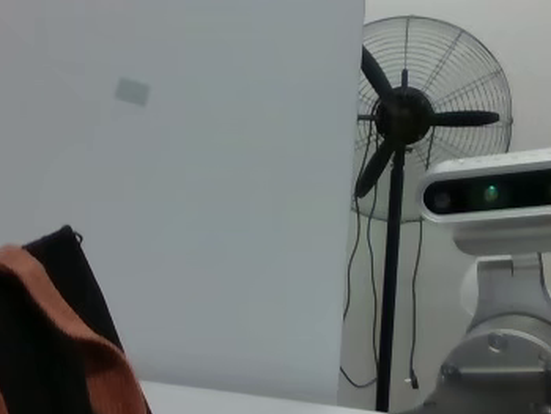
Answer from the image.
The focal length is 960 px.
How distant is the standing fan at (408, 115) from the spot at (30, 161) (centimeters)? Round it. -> It's about 176 centimeters.
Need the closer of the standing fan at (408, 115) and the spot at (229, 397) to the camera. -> The spot at (229, 397), I think.
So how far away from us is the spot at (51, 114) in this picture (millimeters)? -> 865 millimeters.
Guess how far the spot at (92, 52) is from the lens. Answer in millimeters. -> The spot at (92, 52) sits about 855 millimeters away.
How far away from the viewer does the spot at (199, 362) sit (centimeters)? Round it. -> Maybe 88 centimeters.
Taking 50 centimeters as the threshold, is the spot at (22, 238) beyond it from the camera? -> yes
